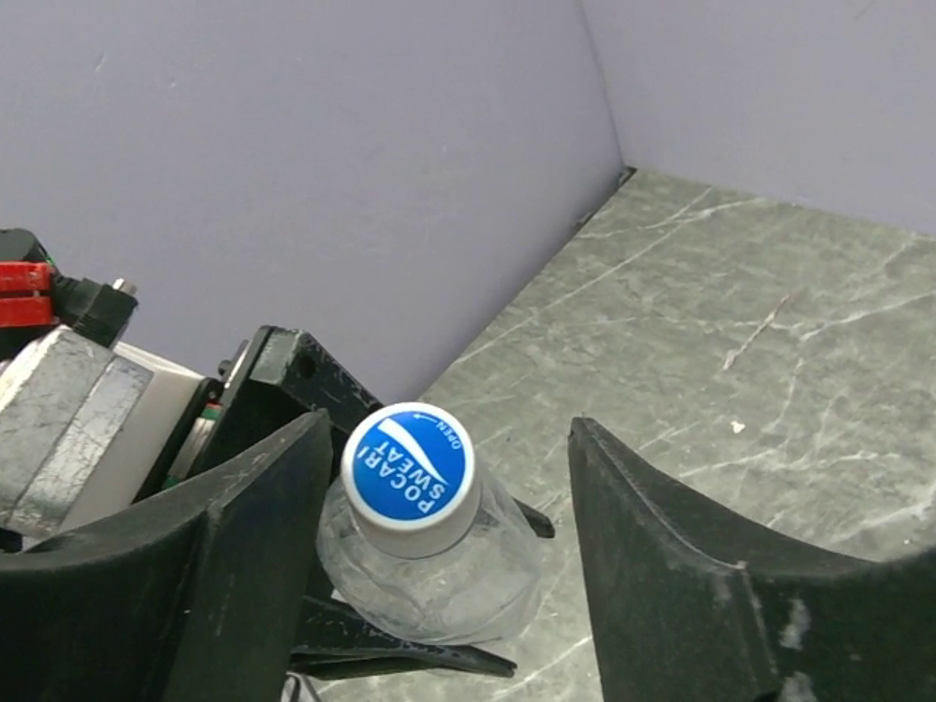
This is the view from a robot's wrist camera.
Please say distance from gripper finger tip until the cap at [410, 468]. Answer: About 1.8 centimeters
